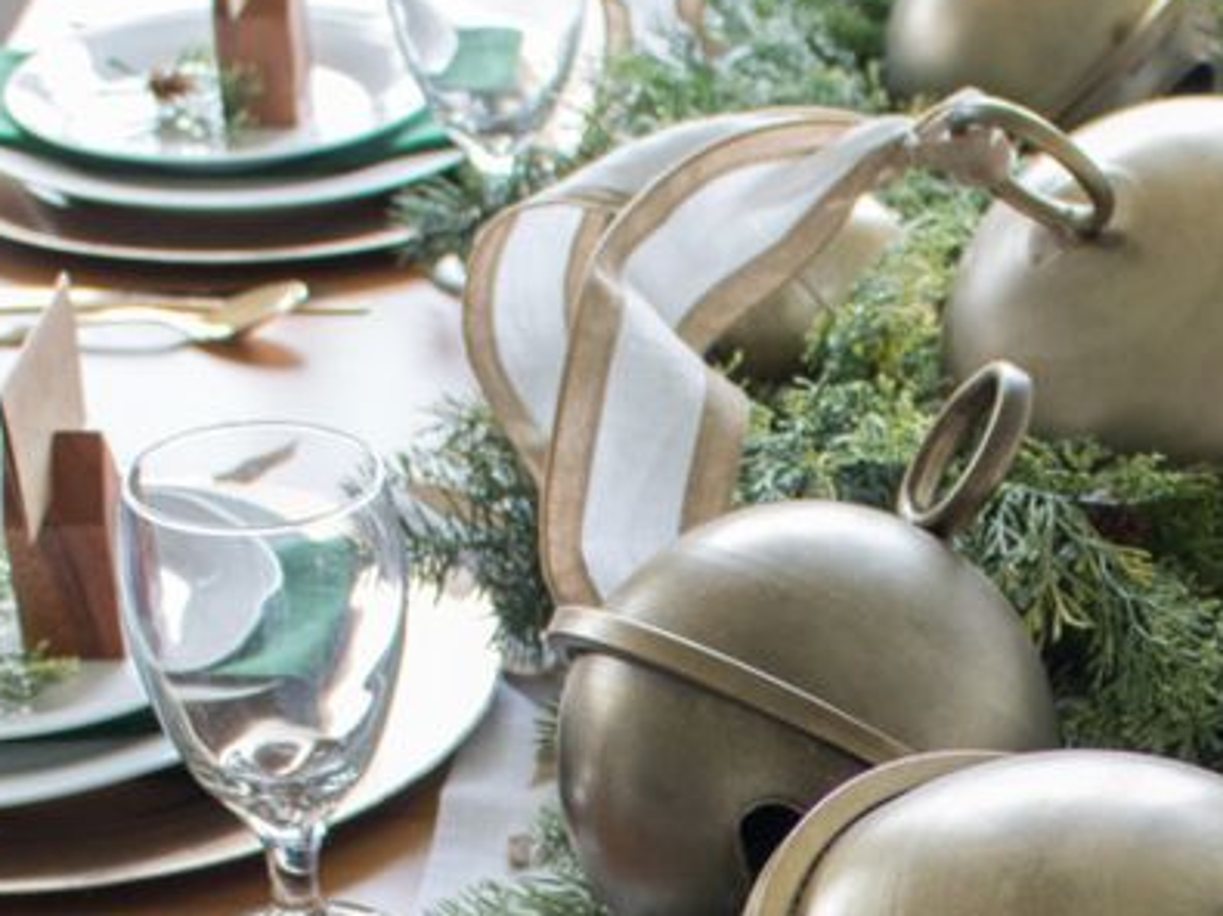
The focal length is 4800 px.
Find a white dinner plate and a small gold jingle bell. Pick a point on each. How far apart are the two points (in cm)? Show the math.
White dinner plate: at (212, 184), depth ≈ 221.2 cm
Small gold jingle bell: at (784, 673), depth ≈ 146.4 cm
Gap in the image plane ≈ 43.1 cm
Depth gap = 221.2 - 146.4 = 74.8 cm
Straight-line distance = sqrt(gap in the image plane^2 + depth gap^2) = sqrt(43.1^2 + 74.8^2) = 86.3 cm
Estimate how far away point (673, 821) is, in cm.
147.6
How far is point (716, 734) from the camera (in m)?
1.46
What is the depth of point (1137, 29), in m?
1.96
